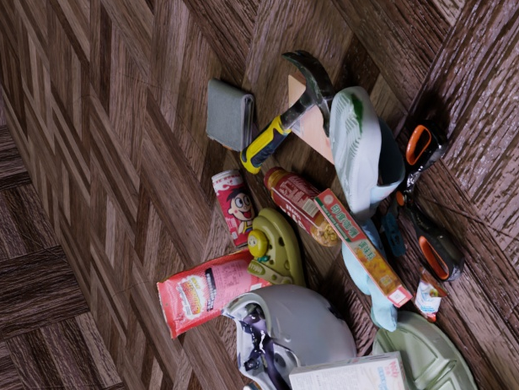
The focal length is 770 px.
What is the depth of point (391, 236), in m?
0.963
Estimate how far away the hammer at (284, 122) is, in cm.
109.0
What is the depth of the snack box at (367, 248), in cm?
95.4
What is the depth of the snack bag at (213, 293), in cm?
135.9
